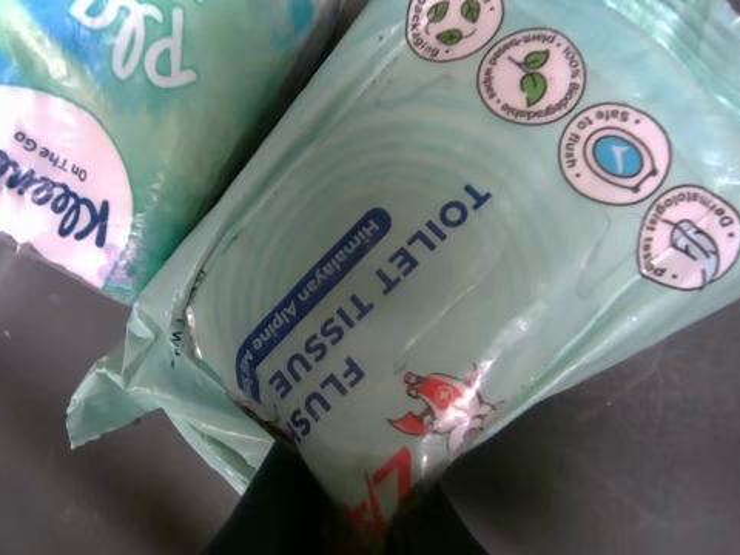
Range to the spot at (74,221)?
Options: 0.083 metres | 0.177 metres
0.083 metres
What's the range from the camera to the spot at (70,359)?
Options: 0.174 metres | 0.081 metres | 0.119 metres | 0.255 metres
0.119 metres
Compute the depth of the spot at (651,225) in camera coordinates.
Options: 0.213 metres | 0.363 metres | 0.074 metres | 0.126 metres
0.074 metres
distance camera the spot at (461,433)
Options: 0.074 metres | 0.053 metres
0.074 metres
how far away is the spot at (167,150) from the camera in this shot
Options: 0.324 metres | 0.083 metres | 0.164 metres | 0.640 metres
0.083 metres
